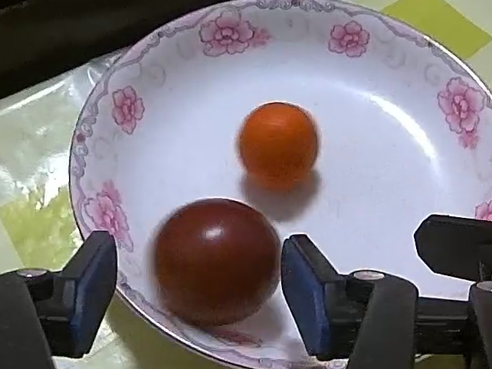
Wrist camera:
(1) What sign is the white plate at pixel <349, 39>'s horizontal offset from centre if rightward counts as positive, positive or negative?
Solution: Positive
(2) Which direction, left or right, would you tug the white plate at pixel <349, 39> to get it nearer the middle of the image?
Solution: Left
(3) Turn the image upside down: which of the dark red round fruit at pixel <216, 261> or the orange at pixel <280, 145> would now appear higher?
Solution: The dark red round fruit
